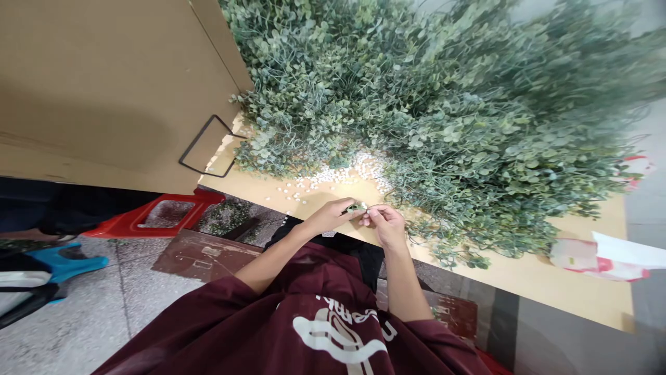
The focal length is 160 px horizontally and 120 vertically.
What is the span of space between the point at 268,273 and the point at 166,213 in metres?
1.226

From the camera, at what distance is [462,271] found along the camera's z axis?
1.296 feet

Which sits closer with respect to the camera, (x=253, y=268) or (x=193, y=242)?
(x=253, y=268)

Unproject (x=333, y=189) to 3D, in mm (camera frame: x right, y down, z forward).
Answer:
(19, 7, 403)

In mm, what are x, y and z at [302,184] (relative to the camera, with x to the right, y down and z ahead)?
(-57, -12, 399)

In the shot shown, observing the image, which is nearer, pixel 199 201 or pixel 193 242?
pixel 193 242

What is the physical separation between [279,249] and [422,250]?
33.0 cm

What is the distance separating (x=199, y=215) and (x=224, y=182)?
0.835 metres

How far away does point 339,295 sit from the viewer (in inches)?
14.25

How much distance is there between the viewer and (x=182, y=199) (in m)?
0.881

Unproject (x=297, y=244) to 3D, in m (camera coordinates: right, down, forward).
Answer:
(-0.056, 0.150, 0.327)

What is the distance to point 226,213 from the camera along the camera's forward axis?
108.1cm

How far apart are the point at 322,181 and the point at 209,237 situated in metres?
0.489

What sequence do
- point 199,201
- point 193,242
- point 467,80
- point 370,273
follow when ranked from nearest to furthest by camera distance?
point 467,80
point 370,273
point 193,242
point 199,201

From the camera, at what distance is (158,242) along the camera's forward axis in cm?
105.5

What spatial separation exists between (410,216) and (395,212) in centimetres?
10.9

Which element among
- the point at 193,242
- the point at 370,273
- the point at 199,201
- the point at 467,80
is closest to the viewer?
the point at 467,80

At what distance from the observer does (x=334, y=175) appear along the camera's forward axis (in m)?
0.413

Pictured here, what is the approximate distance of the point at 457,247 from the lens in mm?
406

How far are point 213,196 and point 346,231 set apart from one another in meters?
0.990

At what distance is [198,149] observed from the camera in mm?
334

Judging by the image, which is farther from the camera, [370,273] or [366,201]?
[370,273]

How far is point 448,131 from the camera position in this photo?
28.0 centimetres
